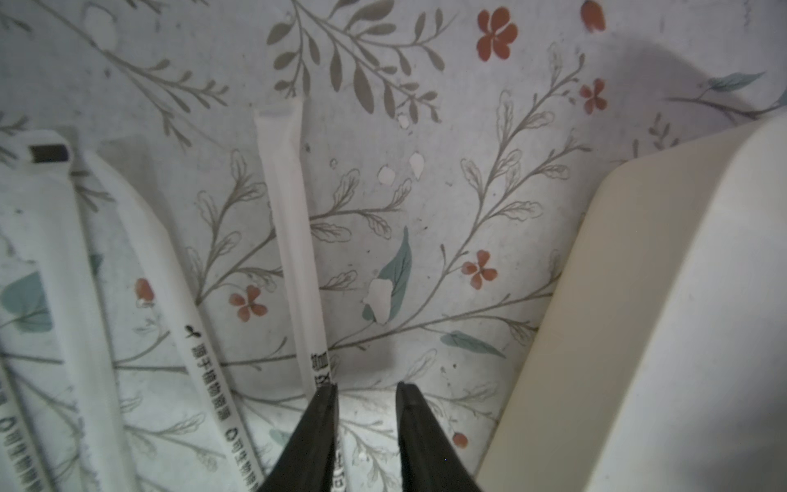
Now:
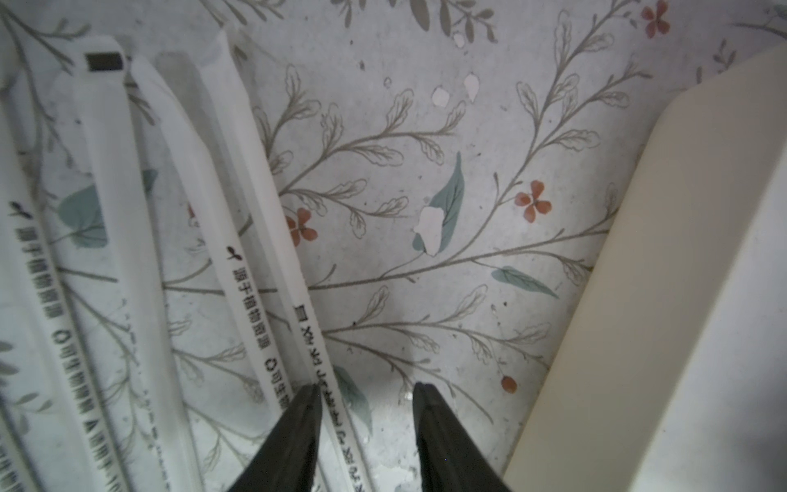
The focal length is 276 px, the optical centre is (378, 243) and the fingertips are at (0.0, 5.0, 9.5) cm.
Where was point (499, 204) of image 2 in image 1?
[447, 273]
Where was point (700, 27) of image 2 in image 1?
[636, 103]
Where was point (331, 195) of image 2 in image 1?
[280, 272]
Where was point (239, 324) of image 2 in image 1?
[200, 398]
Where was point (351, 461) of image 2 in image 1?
out of view
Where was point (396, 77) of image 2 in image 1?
[342, 158]
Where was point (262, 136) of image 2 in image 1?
[209, 219]
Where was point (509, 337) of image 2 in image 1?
[459, 396]
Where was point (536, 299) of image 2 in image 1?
[484, 359]
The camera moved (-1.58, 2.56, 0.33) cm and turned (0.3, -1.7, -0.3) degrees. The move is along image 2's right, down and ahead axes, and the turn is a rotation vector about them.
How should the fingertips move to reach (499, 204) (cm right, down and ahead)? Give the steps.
Match in image 1: (447, 273)
Lens distortion: small
Corrected for the turn = (447, 273) rotated by (-0.3, 1.7, 0.3) degrees = (456, 275)
Disparity in y = 275 - 204 = 71 px
Pixels from centre = 275 - 243 = 32 px
Depth = (focal length · move down - pixels from centre · move ahead) / disparity = (276 · 2.56 - 32 · 0.33) / 71 = (706.56 - 10.56) / 71 = 696 / 71 = 9.8 cm
Right of the camera = (x - centre x) · depth / focal length = (499 - 378) · 9.8 / 276 = 4.3 cm
Down from the camera = (y - centre y) · depth / focal length = (204 - 243) · 9.8 / 276 = -1.4 cm
From the fingertips = (right, down, depth) - fingertips = (4.3, -1.4, 9.8) - (0.0, 5.0, 9.5) = (4.3, -6.4, 0.3) cm
If I closed now, would that point be between the fingertips? no
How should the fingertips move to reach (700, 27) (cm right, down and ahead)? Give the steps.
Match in image 1: (636, 103)
Lens distortion: small
Corrected for the turn = (636, 103) rotated by (-0.3, 1.7, 0.3) degrees = (652, 102)
Disparity in y = 102 - 27 = 75 px
Pixels from centre = 102 - 243 = -141 px
Depth = (focal length · move down - pixels from centre · move ahead) / disparity = (276 · 2.56 - (-141) · 0.33) / 75 = (706.56 - (-46.53)) / 75 = 753.09 / 75 = 10.0 cm
Right of the camera ≈ 11.8 cm
Down from the camera ≈ -7.3 cm
From the fingertips = (right, down, depth) - fingertips = (11.8, -7.3, 10.0) - (0.0, 5.0, 9.5) = (11.8, -12.3, 0.5) cm
If I closed now, would that point be between the fingertips? no
